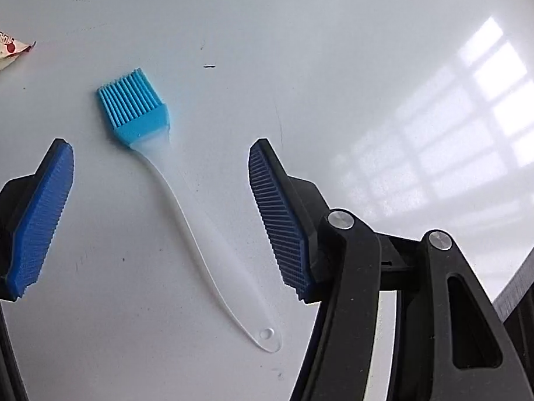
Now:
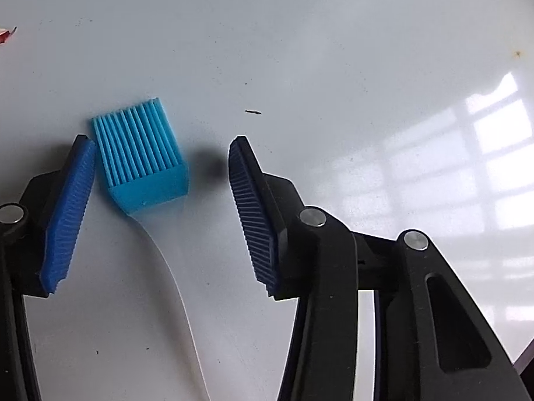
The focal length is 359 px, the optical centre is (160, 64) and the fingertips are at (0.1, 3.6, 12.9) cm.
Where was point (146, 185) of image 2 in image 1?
[139, 122]
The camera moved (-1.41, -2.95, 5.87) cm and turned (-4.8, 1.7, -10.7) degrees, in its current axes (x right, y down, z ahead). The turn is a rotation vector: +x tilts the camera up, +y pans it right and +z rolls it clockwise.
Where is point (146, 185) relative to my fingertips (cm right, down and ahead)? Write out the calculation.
In image 1: (139, 122)
Lens distortion: small
With the camera's turn undone = (139, 122) rotated by (4.8, -1.7, 10.7) degrees = (121, 86)
Parallax in y = 86 - 185 = -99 px
Pixels from centre = 86 - 64 = 22 px
Depth = (focal length * move down - pixels from centre * move ahead) / parallax = (359 * (-2.95) - 22 * 5.87) / (-99) = (-1059.05 - 129.14) / (-99) = -1188.19 / (-99) = 12.0 cm
Right of the camera: about -0.5 cm
Down from the camera: about 4.2 cm
From the fingertips = (right, down, depth) - fingertips = (-0.5, 4.2, 12.0) - (0.1, 3.6, 12.9) = (-0.6, 0.6, -0.9) cm
Between the fingers? yes
